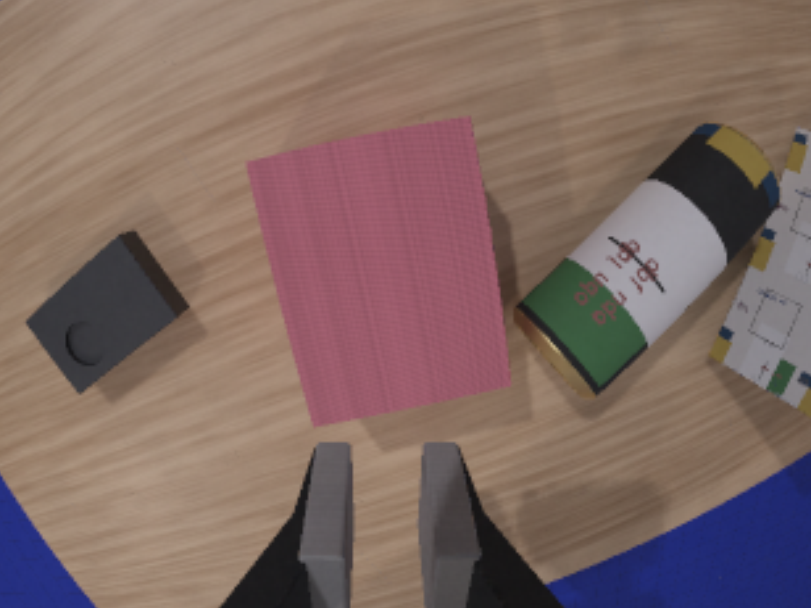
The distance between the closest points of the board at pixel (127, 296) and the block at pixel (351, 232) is 2.1 in.
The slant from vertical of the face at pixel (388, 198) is 90 degrees.
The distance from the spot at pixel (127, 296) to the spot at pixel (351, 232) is 4.3 in.
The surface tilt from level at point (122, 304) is 0 degrees.
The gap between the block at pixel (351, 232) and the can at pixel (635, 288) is 0.5 in.
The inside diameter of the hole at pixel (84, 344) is 0.9 in.
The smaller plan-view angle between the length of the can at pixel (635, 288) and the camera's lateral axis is 44 degrees.
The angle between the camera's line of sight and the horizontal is 75 degrees.
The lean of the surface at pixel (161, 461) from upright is 90 degrees.
